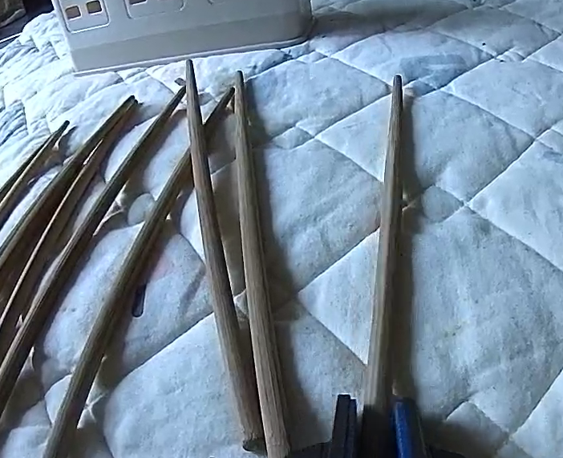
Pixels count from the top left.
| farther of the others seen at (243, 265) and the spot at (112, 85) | spot at (112, 85) |
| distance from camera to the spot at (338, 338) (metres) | 0.146 |
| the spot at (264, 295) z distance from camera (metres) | 0.158 |
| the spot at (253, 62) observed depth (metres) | 0.307 |
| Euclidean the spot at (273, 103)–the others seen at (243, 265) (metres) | 0.120 |
